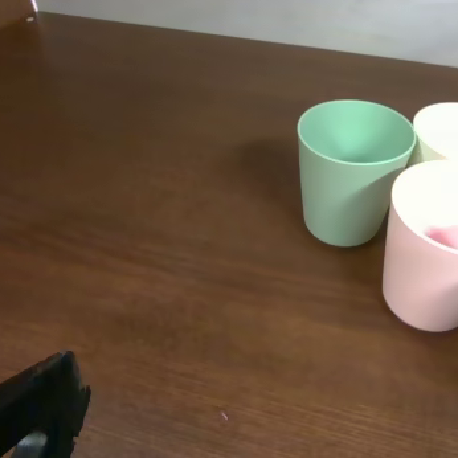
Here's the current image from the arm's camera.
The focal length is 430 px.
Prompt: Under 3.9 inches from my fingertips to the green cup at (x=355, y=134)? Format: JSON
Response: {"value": false}

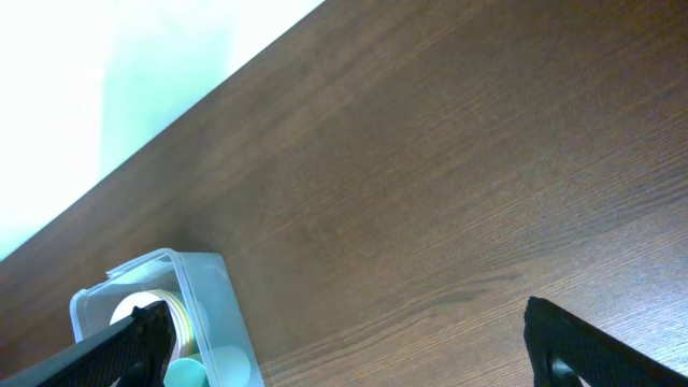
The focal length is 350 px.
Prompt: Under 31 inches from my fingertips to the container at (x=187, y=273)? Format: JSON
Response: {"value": true}

